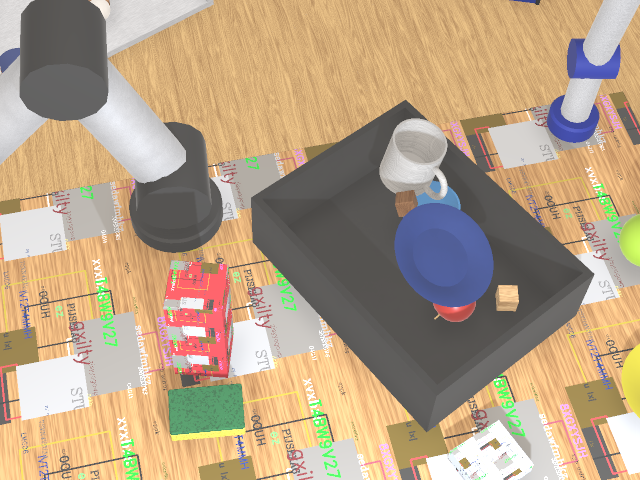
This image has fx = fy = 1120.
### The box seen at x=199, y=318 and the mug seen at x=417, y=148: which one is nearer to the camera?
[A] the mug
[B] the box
B

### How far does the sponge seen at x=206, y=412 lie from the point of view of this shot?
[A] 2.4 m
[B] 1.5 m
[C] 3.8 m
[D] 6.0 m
B

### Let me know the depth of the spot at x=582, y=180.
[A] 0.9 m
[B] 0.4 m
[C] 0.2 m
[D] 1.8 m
D

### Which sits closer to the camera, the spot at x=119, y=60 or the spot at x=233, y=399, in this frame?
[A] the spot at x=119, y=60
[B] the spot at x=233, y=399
B

